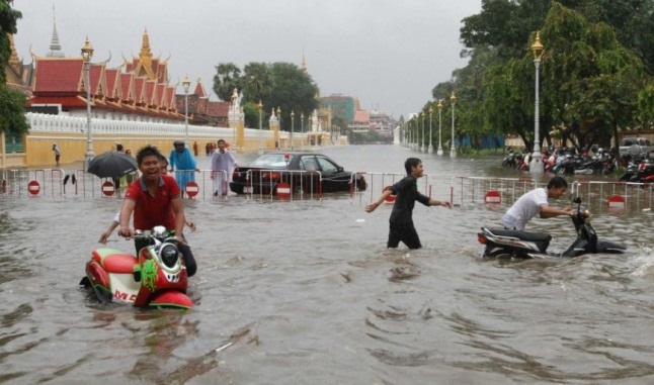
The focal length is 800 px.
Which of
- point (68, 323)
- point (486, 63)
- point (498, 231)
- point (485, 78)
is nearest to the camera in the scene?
point (68, 323)

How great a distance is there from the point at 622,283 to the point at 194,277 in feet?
15.3

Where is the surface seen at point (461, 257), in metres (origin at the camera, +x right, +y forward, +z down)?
(1.73, 10.29, 0.83)

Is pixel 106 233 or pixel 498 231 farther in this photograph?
pixel 498 231

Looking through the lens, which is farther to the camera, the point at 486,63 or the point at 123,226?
the point at 486,63

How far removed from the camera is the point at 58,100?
57531mm

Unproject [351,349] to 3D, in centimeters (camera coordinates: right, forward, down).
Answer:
(19, 599, 118)

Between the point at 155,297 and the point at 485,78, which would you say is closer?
the point at 155,297

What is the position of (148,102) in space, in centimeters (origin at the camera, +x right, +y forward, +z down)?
(-1752, 7844, -884)

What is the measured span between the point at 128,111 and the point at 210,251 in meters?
60.9

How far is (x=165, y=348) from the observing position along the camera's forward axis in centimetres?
602

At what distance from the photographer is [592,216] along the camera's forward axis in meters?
15.8

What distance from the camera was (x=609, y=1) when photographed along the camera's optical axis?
44.0 m

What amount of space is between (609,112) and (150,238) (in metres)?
29.4

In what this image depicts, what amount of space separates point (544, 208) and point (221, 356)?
495cm

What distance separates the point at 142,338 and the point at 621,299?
4.53 meters

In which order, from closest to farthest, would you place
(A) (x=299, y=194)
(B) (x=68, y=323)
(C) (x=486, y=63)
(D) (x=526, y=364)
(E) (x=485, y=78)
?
1. (D) (x=526, y=364)
2. (B) (x=68, y=323)
3. (A) (x=299, y=194)
4. (E) (x=485, y=78)
5. (C) (x=486, y=63)

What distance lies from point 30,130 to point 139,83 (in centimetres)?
3711

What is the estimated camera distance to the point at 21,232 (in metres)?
13.0

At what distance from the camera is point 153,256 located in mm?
6922

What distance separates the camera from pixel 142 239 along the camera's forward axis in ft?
23.9

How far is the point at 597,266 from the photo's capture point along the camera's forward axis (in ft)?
30.3

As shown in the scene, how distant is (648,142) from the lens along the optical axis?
4594cm
